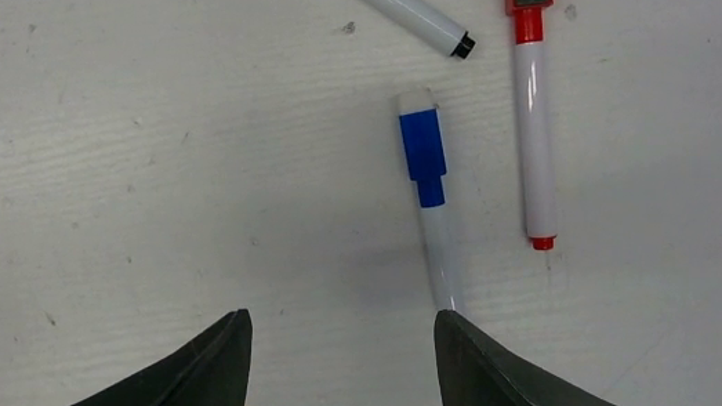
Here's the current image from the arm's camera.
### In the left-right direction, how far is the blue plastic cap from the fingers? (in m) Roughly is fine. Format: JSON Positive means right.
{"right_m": 0.03}

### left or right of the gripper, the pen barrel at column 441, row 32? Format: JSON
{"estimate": "right"}

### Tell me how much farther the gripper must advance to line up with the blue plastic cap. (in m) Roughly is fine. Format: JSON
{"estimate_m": 0.06}

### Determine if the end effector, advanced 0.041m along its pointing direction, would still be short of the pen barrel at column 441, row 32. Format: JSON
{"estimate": true}

